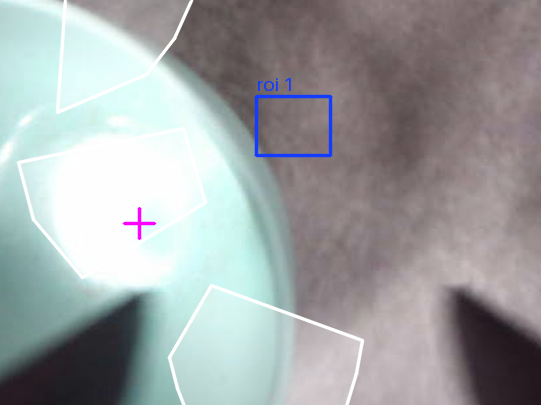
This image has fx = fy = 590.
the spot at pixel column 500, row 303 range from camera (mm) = 151
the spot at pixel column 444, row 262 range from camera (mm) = 152
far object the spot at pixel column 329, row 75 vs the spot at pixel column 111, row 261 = spot at pixel column 111, row 261
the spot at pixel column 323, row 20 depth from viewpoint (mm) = 143
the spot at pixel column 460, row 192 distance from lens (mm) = 146
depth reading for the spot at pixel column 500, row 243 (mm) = 147
